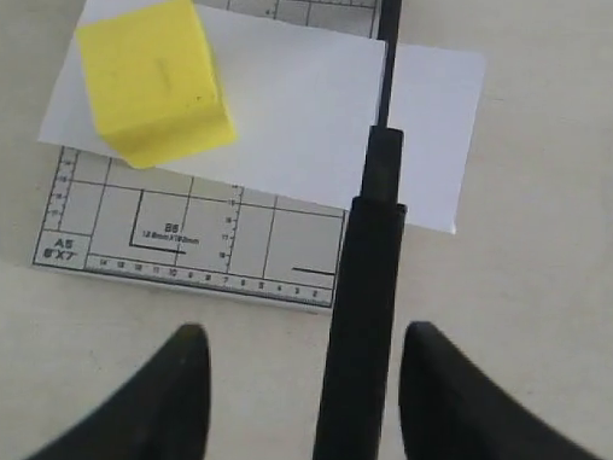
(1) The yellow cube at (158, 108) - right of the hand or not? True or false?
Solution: False
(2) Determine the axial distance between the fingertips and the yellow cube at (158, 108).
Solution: ~191mm
